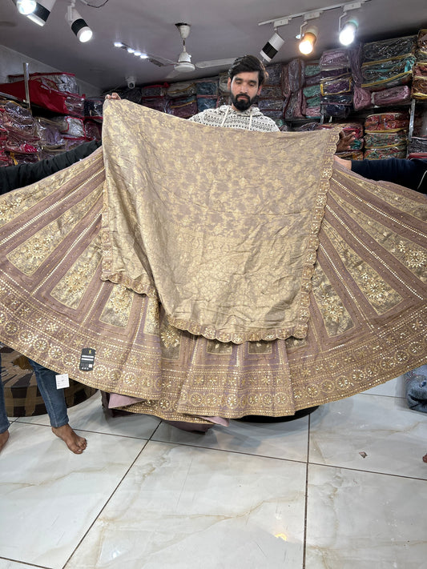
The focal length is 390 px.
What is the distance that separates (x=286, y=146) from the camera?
166 cm

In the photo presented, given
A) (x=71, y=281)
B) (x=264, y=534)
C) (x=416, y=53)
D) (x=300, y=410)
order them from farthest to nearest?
(x=416, y=53) > (x=300, y=410) > (x=71, y=281) > (x=264, y=534)

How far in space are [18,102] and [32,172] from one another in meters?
2.47

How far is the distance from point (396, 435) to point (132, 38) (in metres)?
4.23

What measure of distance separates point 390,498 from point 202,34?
4189mm

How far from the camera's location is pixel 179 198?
1.60 m

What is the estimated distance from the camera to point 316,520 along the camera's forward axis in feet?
4.31

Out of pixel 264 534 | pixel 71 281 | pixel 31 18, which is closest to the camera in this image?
pixel 264 534

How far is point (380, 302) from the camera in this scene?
150cm

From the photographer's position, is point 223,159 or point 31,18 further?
point 31,18

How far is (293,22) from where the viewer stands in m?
3.63

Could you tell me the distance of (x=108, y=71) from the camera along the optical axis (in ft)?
16.6

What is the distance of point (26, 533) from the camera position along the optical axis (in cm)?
126

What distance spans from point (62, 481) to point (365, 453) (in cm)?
125

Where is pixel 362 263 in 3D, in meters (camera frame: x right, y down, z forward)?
(0.60, -0.08, 1.56)

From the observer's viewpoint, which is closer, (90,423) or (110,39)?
(90,423)

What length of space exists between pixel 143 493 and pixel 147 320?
638 millimetres

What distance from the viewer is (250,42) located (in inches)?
163

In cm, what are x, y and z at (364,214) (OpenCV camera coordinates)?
(61, -28, 158)

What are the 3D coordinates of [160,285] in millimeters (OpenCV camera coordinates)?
(-200, 3, 1470)

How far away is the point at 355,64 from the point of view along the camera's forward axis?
4.01 m

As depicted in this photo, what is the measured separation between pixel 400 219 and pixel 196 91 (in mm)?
4365

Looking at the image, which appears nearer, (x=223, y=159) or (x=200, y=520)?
(x=200, y=520)
